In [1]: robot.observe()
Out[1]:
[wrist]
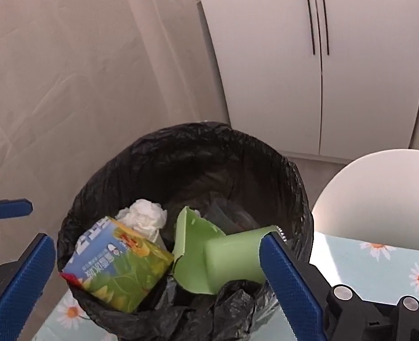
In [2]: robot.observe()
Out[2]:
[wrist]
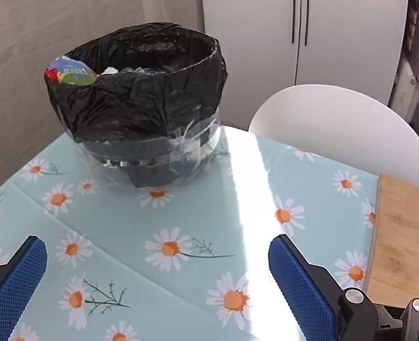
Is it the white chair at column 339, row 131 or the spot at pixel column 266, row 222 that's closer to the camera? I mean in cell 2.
The spot at pixel column 266, row 222
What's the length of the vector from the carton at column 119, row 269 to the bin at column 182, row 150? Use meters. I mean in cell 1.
Approximately 0.173 m
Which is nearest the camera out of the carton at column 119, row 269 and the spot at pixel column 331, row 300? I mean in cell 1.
The spot at pixel column 331, row 300
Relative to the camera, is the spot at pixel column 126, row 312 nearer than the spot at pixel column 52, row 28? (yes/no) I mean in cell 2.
Yes
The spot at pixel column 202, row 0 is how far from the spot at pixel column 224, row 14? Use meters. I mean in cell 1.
Approximately 0.116 m
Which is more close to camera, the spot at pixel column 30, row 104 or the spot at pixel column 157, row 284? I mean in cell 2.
The spot at pixel column 157, row 284
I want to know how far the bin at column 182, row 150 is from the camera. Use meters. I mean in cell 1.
Approximately 0.348 m
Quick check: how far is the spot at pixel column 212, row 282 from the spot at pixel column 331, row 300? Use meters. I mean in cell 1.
Approximately 0.193 m
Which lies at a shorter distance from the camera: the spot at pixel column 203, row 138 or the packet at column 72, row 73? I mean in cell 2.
The packet at column 72, row 73
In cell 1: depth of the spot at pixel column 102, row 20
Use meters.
Approximately 0.614 m
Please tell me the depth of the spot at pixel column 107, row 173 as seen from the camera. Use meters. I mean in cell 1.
Approximately 0.312 m
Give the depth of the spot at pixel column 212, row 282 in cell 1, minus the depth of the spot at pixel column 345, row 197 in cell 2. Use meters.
-0.134 m
